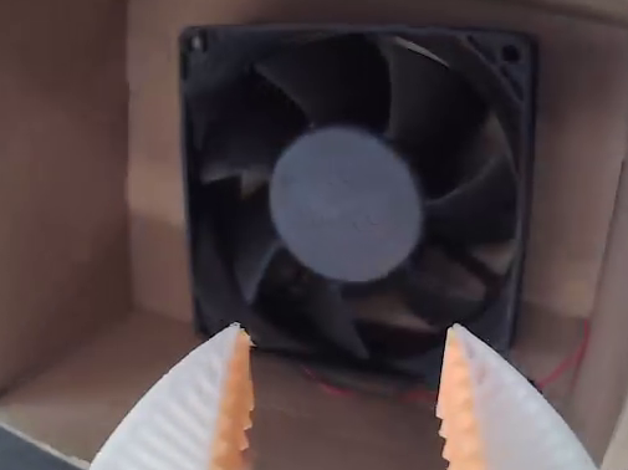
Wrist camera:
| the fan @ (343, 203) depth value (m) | 0.176 |
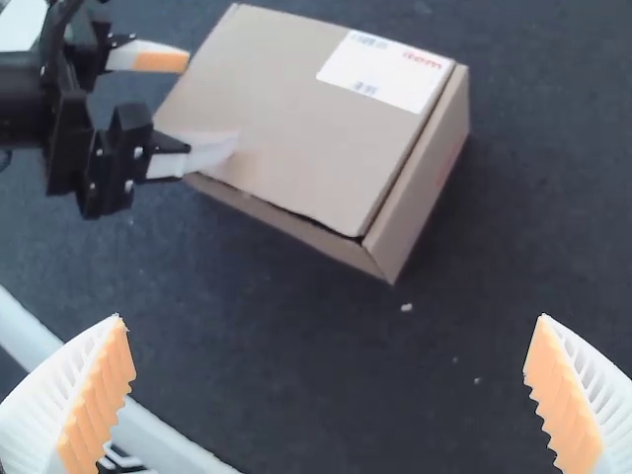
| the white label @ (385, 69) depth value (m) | 0.299 |
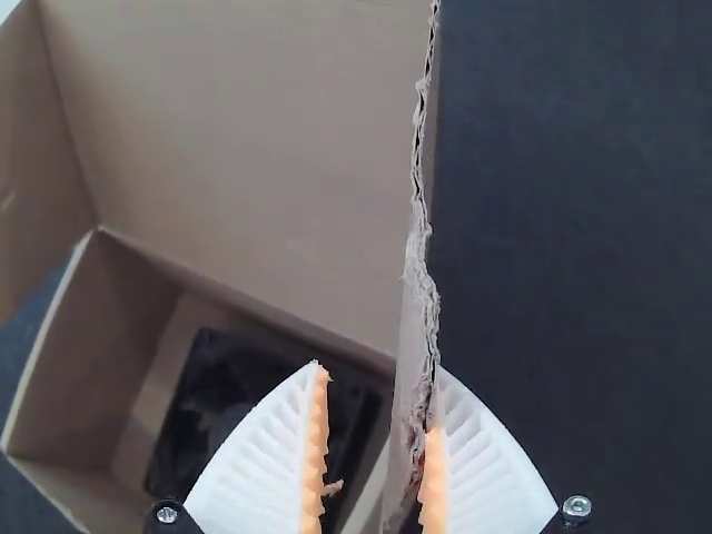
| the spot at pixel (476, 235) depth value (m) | 0.311 |
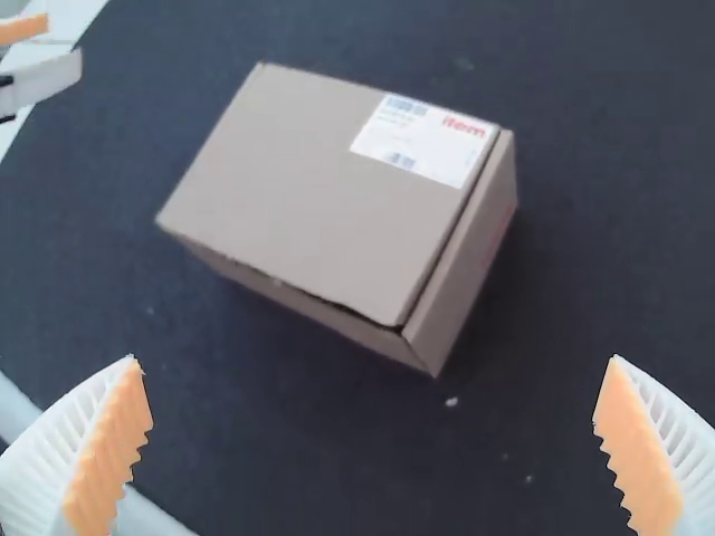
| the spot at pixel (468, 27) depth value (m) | 0.463 |
